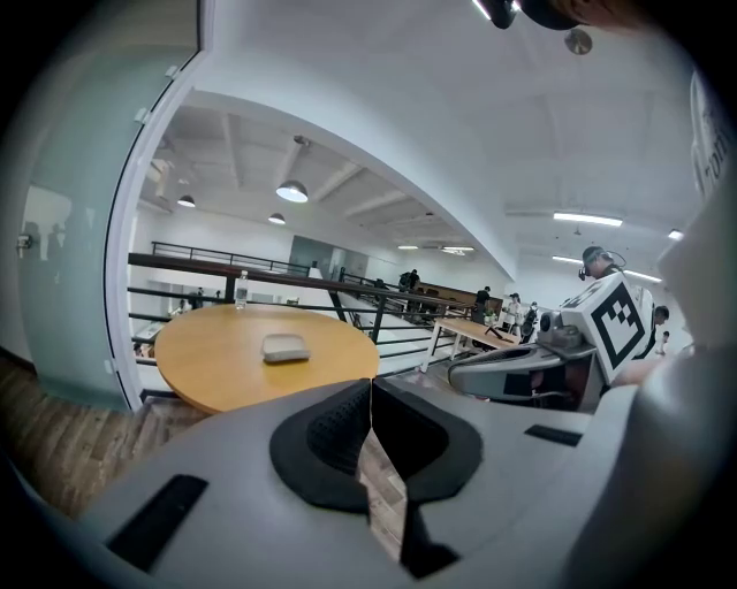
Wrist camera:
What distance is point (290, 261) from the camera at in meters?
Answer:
The z-distance from the camera to point (290, 261) is 6.18 m.
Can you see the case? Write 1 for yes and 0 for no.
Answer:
1
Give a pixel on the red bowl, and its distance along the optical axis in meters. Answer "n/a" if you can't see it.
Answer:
n/a
